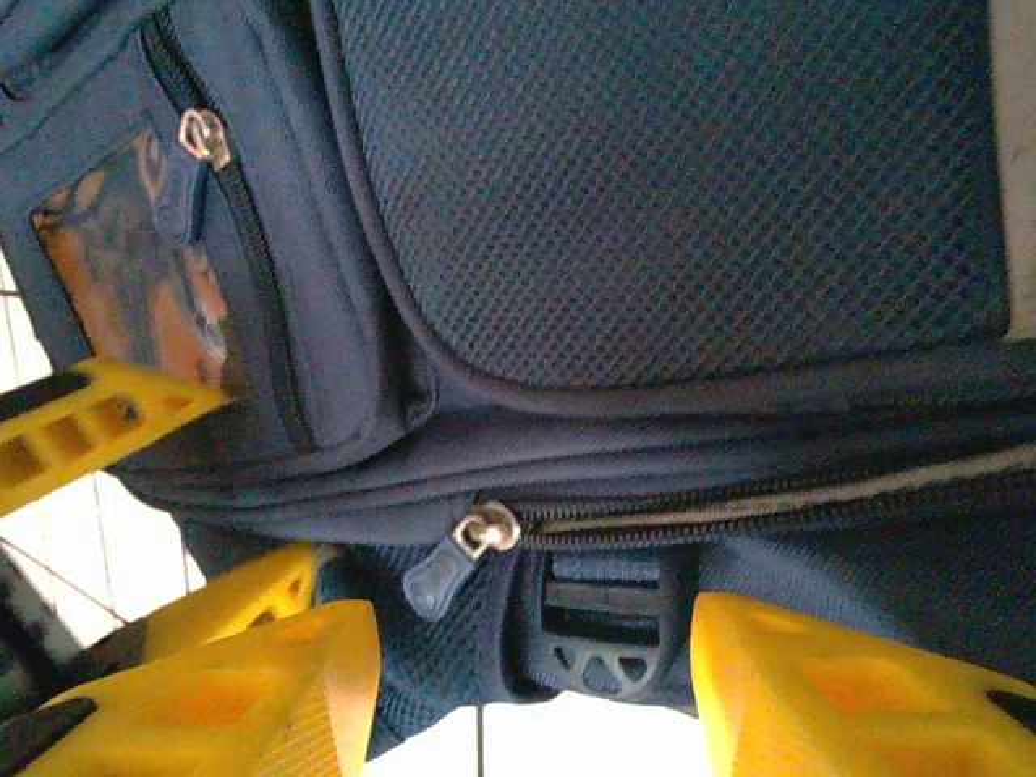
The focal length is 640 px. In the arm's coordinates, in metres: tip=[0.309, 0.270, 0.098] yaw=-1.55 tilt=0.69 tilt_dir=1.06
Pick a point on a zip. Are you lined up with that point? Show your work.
Zip: at (164, 49)
Spot straight below the gripper: (643, 550)
Gap right in the picture ≈ -0.109 m
Gap up in the picture ≈ 0.110 m
Picture right, in the arm's axes = (cos(yaw), sin(yaw)) = (cos(-1.55), sin(-1.55)) = (0.021, -1.000)
Picture up, in the arm's axes = (-sin(yaw), cos(yaw)) = (1.000, 0.021)
Move = gap right × picture right + gap up × picture up = -0.109 × (0.021, -1.000) + 0.110 × (1.000, 0.021) = (0.108, 0.111) m
Goal = tip + move = (0.309, 0.270) + (0.108, 0.111) = (0.417, 0.381) m
Distance to move = √(0.108² + 0.111²) = 0.155 m
Lined up (within 0.02 m)? 0.155 ≥ 0.02, so no
